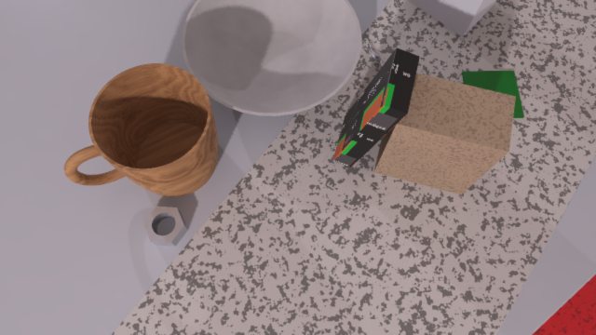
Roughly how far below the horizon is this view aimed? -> ~69°
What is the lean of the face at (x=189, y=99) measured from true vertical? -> ~5°
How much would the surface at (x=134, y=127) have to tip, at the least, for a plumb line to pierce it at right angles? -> ~82°
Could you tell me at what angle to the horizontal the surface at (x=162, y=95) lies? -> ~85°
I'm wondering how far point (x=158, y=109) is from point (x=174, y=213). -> ~103 mm
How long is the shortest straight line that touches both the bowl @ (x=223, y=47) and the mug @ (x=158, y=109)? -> ~11 mm
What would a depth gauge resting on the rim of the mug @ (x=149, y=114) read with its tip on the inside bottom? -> ~89 mm
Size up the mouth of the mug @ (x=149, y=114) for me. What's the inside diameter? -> ~92 mm
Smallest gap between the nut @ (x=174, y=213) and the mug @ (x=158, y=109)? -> ~11 mm
